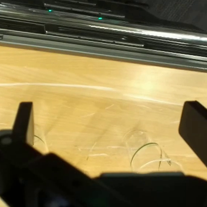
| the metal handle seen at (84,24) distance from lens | 47.0 cm |
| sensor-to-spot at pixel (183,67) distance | 51.4 cm |
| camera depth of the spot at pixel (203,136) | 14.7 cm |
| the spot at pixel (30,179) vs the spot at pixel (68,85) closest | the spot at pixel (30,179) |
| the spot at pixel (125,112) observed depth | 53.5 cm |
